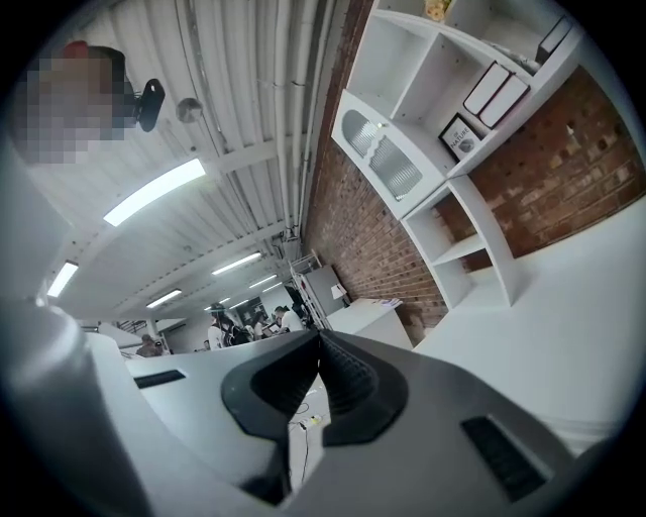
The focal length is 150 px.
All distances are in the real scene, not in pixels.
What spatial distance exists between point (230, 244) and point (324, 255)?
6.811 ft

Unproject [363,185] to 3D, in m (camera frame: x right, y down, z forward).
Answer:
(0.351, -0.615, 1.208)

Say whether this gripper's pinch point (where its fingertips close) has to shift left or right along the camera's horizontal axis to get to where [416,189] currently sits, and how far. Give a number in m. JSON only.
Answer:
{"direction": "right", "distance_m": 0.373}

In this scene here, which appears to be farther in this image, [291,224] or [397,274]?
[291,224]

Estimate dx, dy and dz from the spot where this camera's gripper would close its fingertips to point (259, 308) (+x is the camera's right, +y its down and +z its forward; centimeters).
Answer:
(-186.6, 147.5, 414.2)

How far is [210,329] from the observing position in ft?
4.714

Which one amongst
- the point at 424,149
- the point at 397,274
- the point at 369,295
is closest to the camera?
the point at 424,149

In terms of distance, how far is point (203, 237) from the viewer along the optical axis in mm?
2435

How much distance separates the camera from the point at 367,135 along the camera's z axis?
0.578 m

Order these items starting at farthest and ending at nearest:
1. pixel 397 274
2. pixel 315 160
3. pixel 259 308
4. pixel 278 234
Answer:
pixel 259 308 > pixel 278 234 > pixel 315 160 > pixel 397 274

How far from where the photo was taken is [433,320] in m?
1.076

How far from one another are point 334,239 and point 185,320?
5.412 meters

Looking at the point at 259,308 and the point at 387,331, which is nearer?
the point at 387,331

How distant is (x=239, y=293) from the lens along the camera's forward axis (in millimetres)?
4287

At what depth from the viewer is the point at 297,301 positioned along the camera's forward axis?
414.7 cm

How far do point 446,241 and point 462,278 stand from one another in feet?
0.686

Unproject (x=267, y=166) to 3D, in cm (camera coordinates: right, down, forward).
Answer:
(-76.5, -127.9, 188.7)

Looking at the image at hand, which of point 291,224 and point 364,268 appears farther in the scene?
point 291,224

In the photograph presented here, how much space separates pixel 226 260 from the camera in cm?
330.4

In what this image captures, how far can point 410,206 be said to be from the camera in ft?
1.888

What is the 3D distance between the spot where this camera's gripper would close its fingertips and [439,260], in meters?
0.696

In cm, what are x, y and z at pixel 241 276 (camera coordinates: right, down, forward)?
(-240.0, 55.9, 420.6)

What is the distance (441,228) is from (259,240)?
333.0 centimetres

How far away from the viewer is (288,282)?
4466mm

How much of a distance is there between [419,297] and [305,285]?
2047mm

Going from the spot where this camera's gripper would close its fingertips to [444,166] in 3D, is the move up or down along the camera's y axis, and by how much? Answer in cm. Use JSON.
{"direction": "up", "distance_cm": 38.7}

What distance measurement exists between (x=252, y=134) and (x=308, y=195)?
3.940ft
